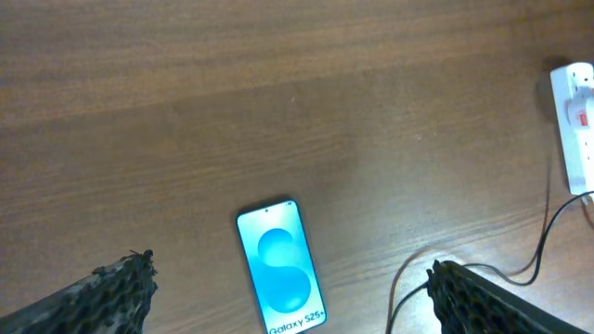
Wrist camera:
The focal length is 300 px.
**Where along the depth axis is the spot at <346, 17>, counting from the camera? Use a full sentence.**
The spot at <346, 17> appears at a camera distance of 39.2 cm.

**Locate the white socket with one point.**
<578, 121>

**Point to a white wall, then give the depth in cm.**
No white wall in view, so I can't say.

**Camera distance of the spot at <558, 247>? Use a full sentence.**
From the viewpoint of this photo, the spot at <558, 247> is 47.6 cm away.

